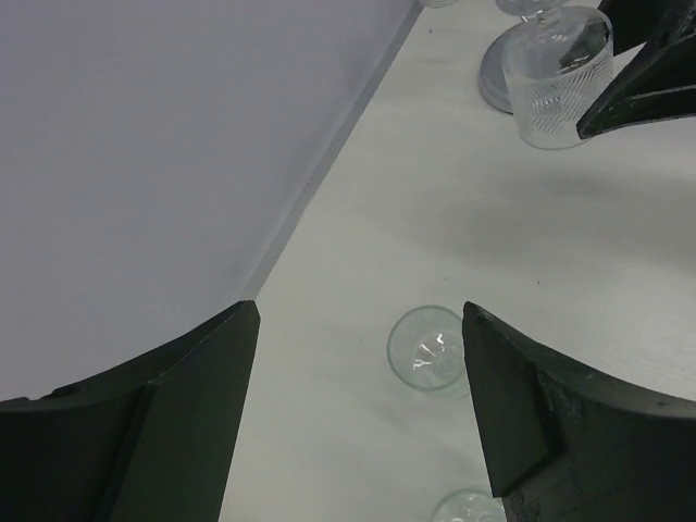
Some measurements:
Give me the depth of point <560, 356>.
3.8 in
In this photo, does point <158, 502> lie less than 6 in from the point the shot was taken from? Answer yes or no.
yes
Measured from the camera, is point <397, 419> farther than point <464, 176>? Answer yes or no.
no
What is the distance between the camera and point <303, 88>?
21.9 in
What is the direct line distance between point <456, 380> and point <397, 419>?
3.0 in
